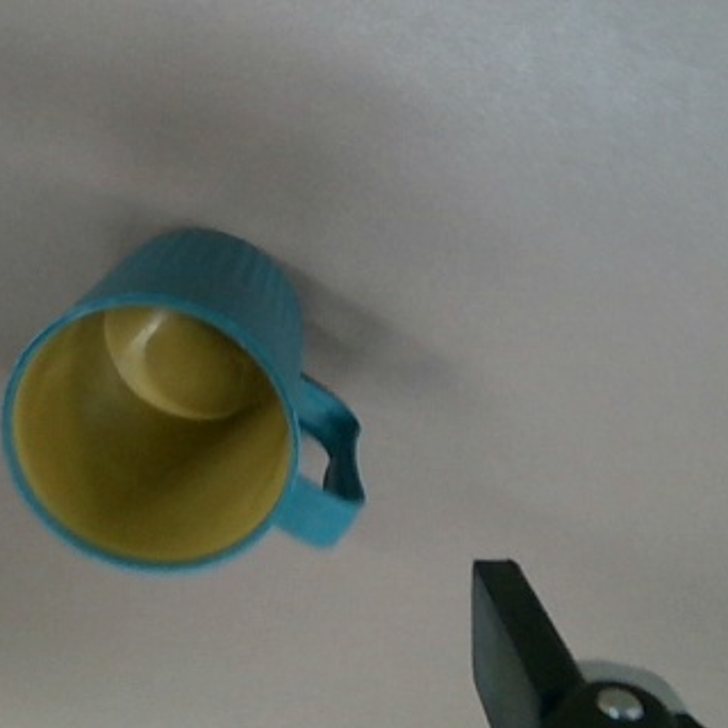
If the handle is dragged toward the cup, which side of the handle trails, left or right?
Right
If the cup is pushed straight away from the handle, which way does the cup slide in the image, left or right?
Left
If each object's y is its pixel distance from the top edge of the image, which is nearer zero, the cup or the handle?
The cup
